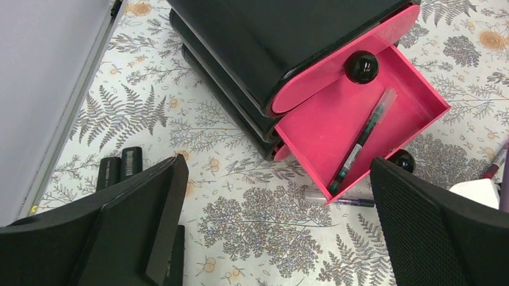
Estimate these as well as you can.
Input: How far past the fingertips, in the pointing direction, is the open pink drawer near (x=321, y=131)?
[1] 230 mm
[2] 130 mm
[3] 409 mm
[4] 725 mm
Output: [2] 130 mm
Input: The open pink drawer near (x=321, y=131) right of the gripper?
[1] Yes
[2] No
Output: [1] Yes
